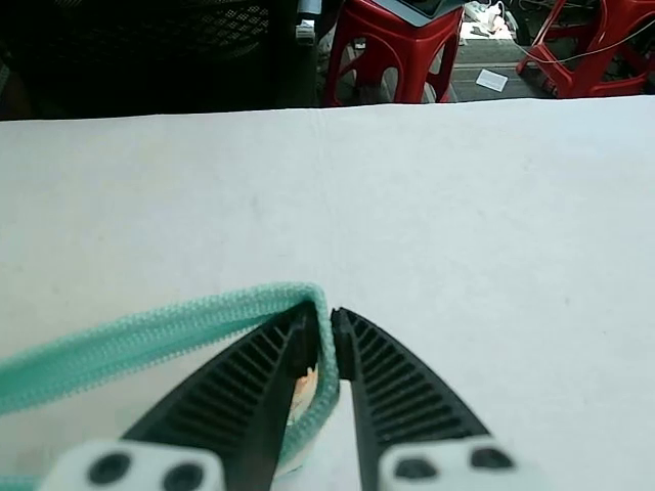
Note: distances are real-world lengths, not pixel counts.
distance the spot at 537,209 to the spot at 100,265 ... 30 centimetres
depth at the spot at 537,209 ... 34 centimetres
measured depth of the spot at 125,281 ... 29 centimetres
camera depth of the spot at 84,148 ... 33 centimetres
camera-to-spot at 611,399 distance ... 29 centimetres
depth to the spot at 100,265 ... 29 centimetres
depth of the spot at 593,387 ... 29 centimetres
